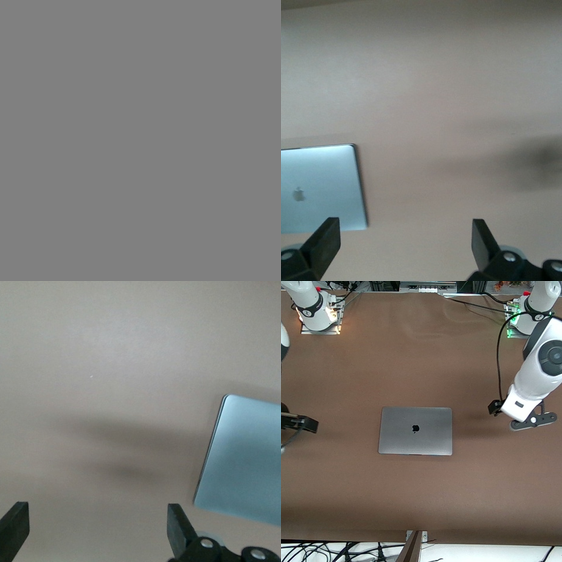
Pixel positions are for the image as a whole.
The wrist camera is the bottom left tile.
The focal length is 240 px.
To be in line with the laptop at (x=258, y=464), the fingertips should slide 25.9 cm to the right.
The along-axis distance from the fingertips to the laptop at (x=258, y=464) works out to 23.8 cm.
